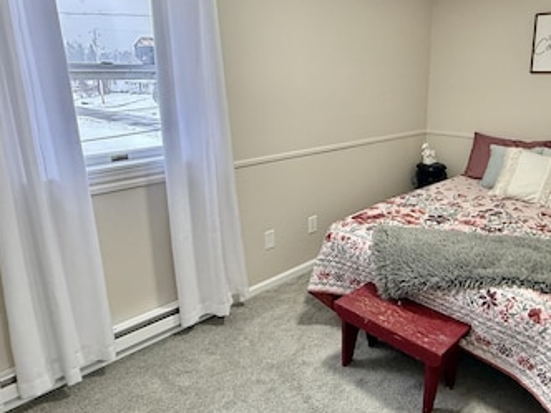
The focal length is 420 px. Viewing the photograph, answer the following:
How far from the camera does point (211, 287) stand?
2611 mm

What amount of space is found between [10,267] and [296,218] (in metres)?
1.63

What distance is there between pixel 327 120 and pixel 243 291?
1318 millimetres

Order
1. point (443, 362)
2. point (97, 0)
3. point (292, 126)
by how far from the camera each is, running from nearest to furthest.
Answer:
point (443, 362)
point (97, 0)
point (292, 126)

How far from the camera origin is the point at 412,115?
3.67m

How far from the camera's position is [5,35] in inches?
70.6

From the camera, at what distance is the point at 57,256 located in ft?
6.77

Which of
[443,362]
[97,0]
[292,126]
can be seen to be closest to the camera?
[443,362]

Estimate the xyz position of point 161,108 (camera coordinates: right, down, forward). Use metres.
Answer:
(-0.56, -0.51, 2.28)

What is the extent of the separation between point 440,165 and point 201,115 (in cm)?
232

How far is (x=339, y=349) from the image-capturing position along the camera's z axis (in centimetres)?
231

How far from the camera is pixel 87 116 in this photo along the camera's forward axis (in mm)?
2236

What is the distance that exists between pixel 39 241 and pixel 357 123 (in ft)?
7.17

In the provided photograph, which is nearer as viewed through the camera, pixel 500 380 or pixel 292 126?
pixel 500 380

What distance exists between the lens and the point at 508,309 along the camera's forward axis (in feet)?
5.41

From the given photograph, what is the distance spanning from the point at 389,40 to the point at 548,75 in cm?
129

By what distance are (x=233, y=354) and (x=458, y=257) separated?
128 centimetres

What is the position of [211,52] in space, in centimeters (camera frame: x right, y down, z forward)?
(-32, -82, 227)

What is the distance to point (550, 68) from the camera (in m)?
2.84

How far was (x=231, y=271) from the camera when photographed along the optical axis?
8.84 feet

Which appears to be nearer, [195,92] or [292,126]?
[195,92]

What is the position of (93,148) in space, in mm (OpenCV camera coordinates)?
(-866, -298, 2270)

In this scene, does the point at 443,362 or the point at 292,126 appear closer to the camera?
the point at 443,362
